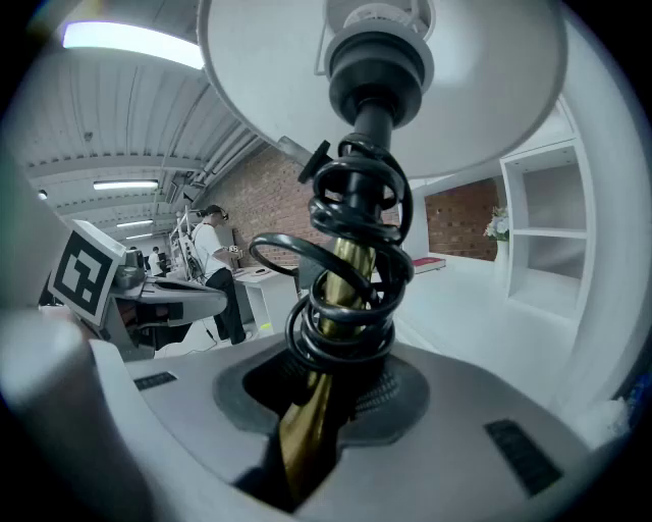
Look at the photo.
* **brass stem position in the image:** x=342, y=297
